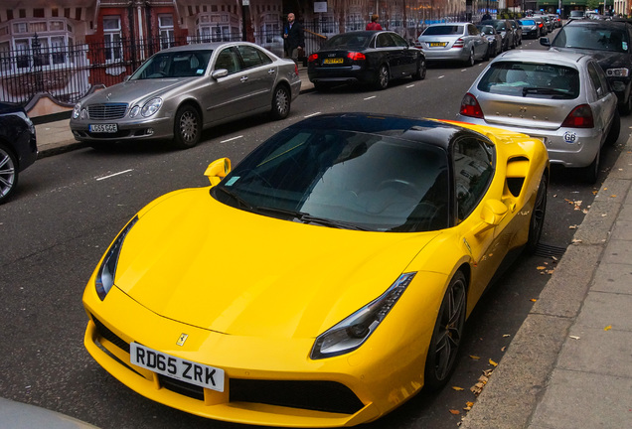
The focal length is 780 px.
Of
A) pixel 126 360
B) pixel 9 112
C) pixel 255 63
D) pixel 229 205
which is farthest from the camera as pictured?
pixel 255 63

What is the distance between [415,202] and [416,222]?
0.60 feet

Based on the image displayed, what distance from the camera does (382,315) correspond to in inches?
141

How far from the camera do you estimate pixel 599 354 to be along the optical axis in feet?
14.3

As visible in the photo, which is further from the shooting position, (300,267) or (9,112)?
(9,112)

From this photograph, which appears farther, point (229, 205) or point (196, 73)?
point (196, 73)

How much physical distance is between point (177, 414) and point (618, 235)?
445 centimetres

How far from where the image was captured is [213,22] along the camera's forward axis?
23047 mm

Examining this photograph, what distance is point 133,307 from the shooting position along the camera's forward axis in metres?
3.77

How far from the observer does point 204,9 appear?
22.5 meters

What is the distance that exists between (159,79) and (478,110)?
5.64 m

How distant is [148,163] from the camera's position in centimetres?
1085

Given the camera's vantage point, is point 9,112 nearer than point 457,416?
No

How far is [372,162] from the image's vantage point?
4.79 meters

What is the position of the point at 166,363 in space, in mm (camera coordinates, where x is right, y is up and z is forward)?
(-668, -668, 3467)

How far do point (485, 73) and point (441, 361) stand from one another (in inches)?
252

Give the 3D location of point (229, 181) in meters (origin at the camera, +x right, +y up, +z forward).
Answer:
(-0.57, 0.22, 5.09)

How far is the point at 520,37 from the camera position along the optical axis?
41375mm

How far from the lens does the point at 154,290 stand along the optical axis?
3842 mm

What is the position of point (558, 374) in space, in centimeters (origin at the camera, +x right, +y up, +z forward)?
(128, -85, 410)

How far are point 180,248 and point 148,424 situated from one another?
3.10ft

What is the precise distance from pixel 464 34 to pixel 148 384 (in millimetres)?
25857

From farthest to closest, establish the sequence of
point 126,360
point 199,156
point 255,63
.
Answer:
point 255,63 > point 199,156 > point 126,360
